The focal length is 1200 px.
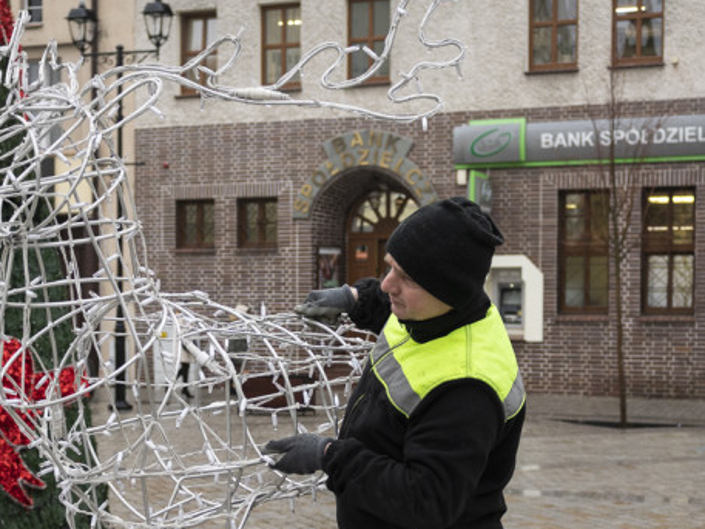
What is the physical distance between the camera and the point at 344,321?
414 cm

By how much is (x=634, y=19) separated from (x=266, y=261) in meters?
7.37

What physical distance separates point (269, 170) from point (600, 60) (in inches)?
234

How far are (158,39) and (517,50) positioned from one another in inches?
279

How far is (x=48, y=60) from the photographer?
12.4 ft

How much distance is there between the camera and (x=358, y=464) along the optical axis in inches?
110

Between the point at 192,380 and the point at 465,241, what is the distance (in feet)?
3.53

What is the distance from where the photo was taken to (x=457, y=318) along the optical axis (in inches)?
116

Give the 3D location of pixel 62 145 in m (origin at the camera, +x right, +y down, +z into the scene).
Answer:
(-0.80, -0.33, 3.33)

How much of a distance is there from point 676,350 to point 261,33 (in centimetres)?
906

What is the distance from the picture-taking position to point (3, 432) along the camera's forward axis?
6.64 m

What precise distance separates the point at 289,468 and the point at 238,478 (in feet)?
1.61

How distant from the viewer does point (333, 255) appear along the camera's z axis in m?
21.4

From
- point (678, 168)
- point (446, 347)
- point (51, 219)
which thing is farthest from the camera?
point (678, 168)

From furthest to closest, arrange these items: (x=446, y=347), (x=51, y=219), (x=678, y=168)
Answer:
1. (x=678, y=168)
2. (x=51, y=219)
3. (x=446, y=347)

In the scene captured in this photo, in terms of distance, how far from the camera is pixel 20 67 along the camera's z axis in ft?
11.7

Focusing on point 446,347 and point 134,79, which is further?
point 134,79

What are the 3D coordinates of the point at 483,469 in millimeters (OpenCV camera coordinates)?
(313, 490, 2845)

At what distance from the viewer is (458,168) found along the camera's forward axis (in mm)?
20626

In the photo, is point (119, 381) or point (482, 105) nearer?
point (119, 381)

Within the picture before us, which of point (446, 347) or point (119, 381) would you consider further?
point (119, 381)

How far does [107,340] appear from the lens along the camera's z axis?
3932 millimetres

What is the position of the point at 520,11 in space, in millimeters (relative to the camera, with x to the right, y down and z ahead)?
(2753, -4131, 20215)
